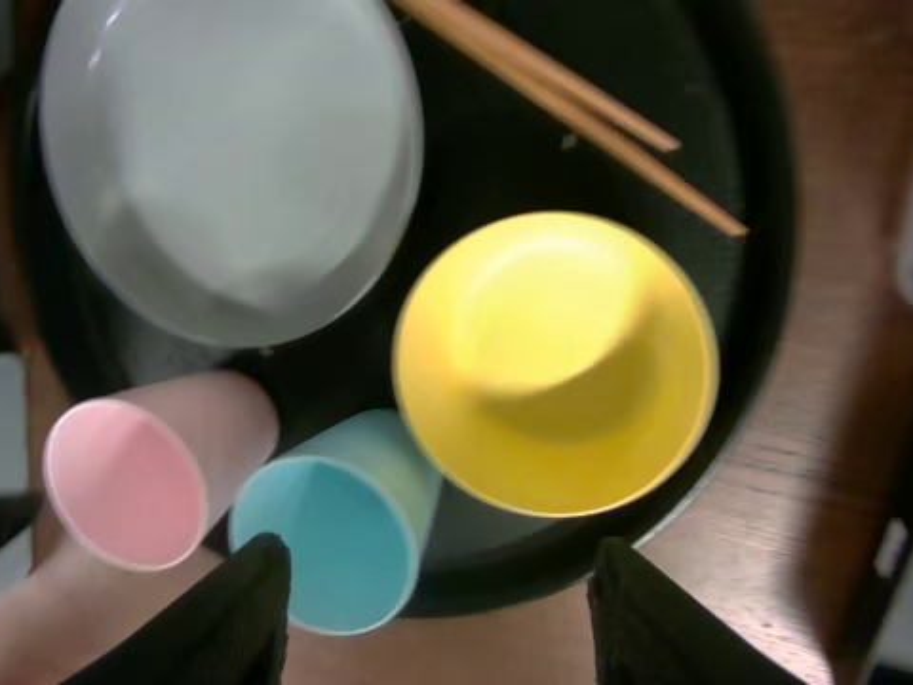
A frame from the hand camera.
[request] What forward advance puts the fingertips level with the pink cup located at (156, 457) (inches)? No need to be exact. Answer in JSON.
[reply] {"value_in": 7}
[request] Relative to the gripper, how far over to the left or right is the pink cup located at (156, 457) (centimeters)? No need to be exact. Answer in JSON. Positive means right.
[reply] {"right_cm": -13}
